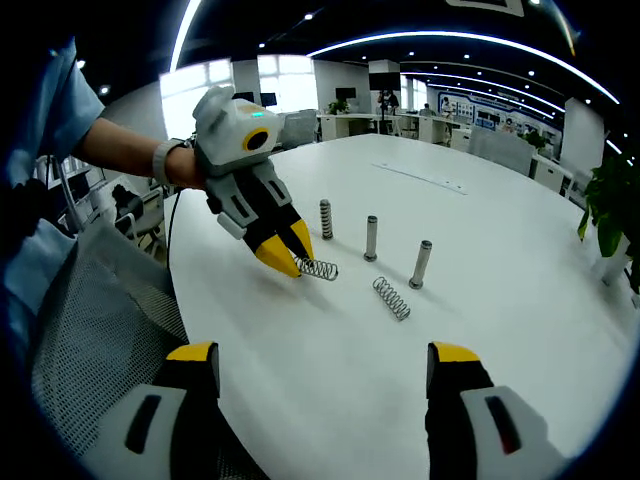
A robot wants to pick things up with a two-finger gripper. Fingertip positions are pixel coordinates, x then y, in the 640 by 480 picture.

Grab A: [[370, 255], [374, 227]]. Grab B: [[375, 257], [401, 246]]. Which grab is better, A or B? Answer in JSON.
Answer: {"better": "A", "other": "misses"}

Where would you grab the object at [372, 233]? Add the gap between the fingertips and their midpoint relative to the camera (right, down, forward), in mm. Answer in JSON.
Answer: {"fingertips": [[365, 229], [379, 250]], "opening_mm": 45, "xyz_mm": [58, -9, 253]}

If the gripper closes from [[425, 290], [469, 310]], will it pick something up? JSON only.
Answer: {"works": false, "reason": "misses"}

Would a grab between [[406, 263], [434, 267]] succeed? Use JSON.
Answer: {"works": true}

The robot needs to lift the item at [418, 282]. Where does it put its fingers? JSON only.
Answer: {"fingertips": [[402, 266], [436, 265]]}

